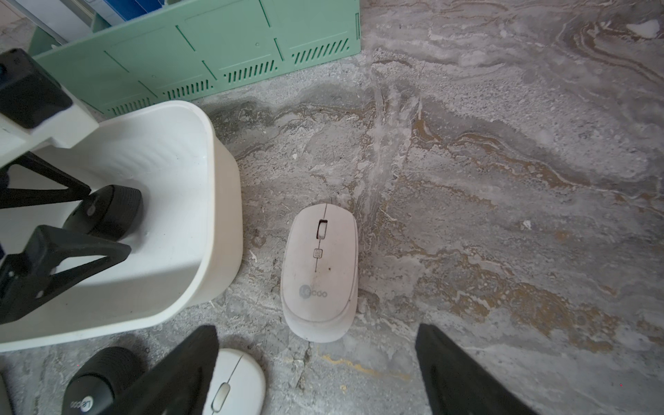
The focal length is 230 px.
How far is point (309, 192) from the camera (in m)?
0.22
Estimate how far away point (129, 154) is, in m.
0.24
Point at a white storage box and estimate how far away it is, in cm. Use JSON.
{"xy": [155, 150], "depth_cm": 24.5}
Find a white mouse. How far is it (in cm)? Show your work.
Pixel: (319, 268)
Opposite edges: (282, 273), (357, 273)
Size in the image = 357 - 282 = 75 px
Physical size: about 5.7 cm
Distance from the camera = focal length * physical size / size in the image = 230 * 5.7 / 75 = 17.5 cm
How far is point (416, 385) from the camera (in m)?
0.17
